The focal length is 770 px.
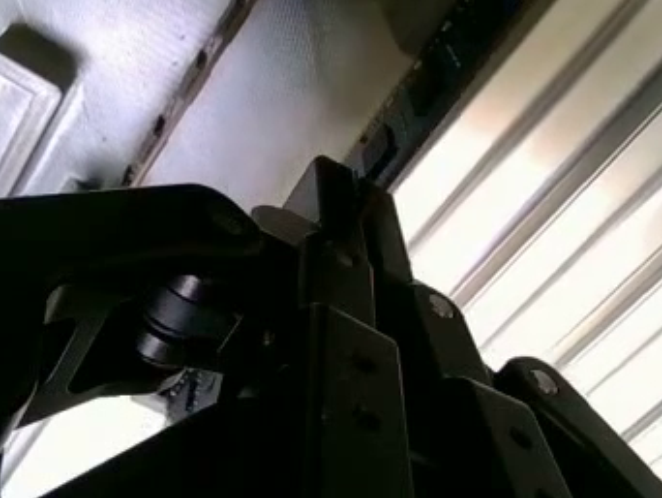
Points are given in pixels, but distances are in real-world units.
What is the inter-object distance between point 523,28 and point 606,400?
12.1 centimetres

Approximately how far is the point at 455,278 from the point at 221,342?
11.2 cm

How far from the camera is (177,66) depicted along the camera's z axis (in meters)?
0.170

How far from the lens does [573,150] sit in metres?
0.190

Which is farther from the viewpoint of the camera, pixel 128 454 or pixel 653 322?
pixel 653 322

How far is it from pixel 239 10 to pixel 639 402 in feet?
0.550

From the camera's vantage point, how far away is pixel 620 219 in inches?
7.94

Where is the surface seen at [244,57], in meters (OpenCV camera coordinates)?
(-0.019, -0.043, 0.169)

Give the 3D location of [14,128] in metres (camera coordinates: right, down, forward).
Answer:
(-0.070, -0.027, 0.166)

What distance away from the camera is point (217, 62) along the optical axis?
16.9 cm

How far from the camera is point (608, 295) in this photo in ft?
0.705

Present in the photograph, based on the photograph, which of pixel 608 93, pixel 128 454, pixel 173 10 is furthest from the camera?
pixel 608 93

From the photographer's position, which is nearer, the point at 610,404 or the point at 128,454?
the point at 128,454

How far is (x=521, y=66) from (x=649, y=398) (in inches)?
4.62

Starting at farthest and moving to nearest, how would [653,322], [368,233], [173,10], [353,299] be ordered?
[653,322]
[173,10]
[368,233]
[353,299]

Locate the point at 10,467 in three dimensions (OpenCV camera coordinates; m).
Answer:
(-0.103, 0.070, 0.242)

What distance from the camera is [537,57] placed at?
0.177m

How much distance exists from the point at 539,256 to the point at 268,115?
8.3 centimetres

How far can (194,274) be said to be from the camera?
103 millimetres

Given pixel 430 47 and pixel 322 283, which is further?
pixel 430 47

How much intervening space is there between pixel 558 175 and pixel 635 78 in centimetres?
2.9

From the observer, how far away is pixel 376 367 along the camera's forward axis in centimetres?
9.1

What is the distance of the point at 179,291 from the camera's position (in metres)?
0.103
